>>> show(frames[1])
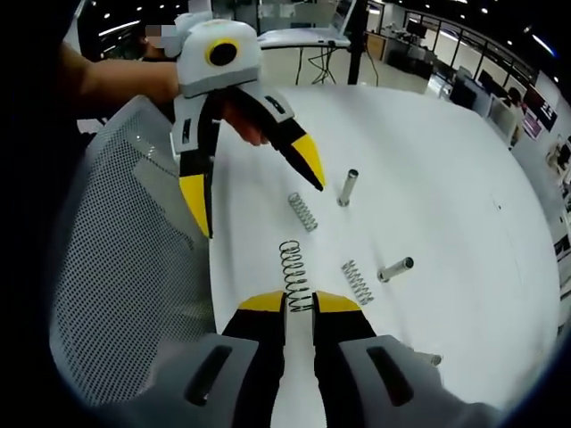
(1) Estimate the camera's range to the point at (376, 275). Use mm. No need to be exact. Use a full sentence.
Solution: The distance from the camera to the point at (376, 275) comes out to 192 mm.
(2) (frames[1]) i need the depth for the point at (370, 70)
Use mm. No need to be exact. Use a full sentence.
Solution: The range from the camera to the point at (370, 70) is 2646 mm.
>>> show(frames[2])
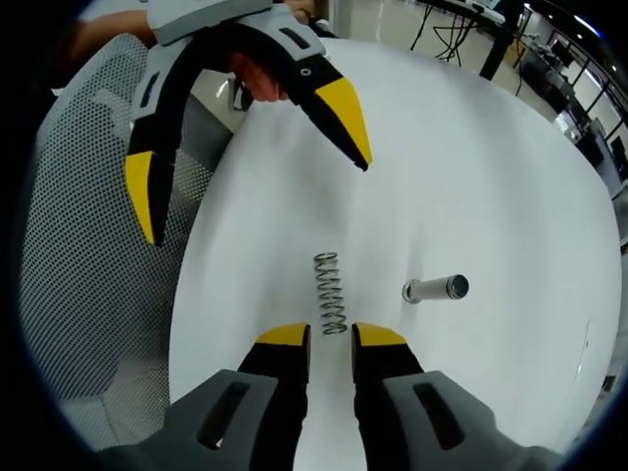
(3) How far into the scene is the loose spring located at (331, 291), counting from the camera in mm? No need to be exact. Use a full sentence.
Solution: The estimated depth of the loose spring located at (331, 291) from the camera is 134 mm.
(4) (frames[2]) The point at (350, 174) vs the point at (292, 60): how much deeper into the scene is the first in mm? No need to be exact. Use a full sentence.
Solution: From the camera, the point at (350, 174) is more distant than the point at (292, 60) by 79 mm.
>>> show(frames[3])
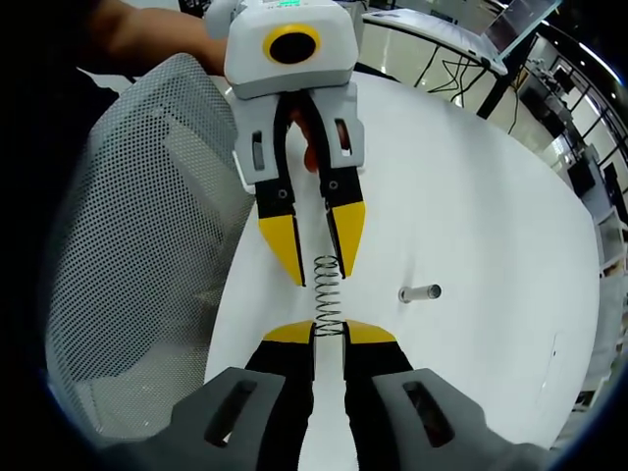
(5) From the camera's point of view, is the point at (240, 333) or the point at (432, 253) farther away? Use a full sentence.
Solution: Between the point at (432, 253) and the point at (240, 333), the greater distance from the camera belongs to the point at (432, 253).
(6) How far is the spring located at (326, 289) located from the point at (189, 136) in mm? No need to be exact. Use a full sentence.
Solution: The segment joining the spring located at (326, 289) and the point at (189, 136) has a length of 210 mm.
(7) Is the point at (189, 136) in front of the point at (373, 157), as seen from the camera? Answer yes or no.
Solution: Yes
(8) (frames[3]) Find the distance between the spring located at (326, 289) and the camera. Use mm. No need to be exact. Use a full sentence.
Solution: The camera sees the spring located at (326, 289) at a depth of 192 mm.
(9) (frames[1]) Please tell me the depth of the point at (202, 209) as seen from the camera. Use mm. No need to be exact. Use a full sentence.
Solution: The range from the camera to the point at (202, 209) is 127 mm.
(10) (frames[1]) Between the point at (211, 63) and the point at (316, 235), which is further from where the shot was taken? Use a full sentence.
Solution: Of the point at (316, 235) and the point at (211, 63), the more distant from the viewpoint is the point at (316, 235).
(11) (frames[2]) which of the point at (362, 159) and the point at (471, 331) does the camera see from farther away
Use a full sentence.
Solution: Comparing the point at (471, 331) and the point at (362, 159), the more distant object is the point at (471, 331).
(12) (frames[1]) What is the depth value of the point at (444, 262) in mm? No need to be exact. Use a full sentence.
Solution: In camera coordinates, the point at (444, 262) has a depth of 192 mm.
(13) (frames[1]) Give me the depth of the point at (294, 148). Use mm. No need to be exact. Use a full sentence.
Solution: The scene depth at the point at (294, 148) is 150 mm.
